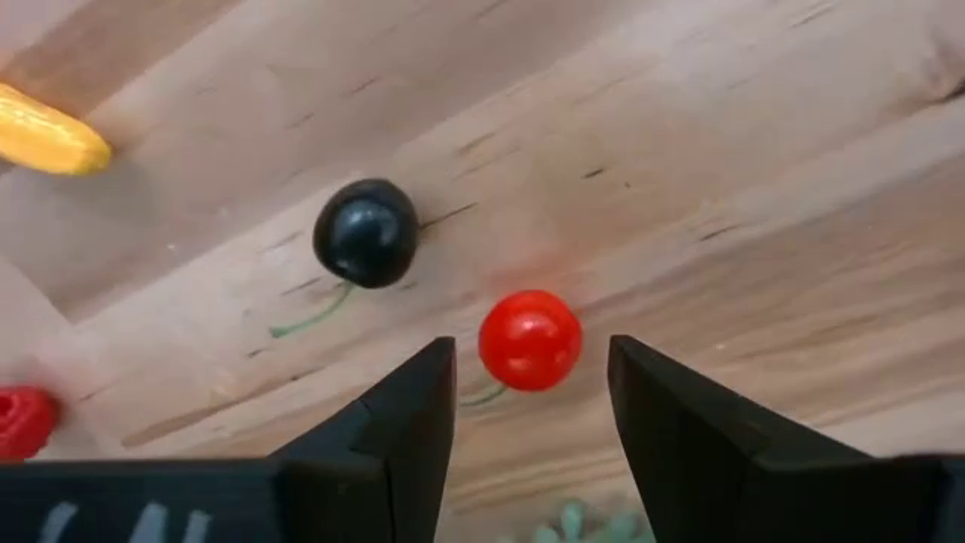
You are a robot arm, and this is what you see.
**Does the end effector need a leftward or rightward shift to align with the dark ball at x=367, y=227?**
Pretty sure it's left.

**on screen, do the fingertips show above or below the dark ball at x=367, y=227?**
In the photo, the fingertips are below the dark ball at x=367, y=227.

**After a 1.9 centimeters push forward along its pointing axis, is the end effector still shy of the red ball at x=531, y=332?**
no

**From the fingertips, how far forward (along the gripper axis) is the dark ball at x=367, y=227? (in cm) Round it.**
1 centimeter ahead.

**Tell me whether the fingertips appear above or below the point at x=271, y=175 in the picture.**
In the picture, the fingertips are below the point at x=271, y=175.

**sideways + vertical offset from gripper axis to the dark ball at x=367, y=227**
It's 3.8 centimeters to the left and 2.7 centimeters up.

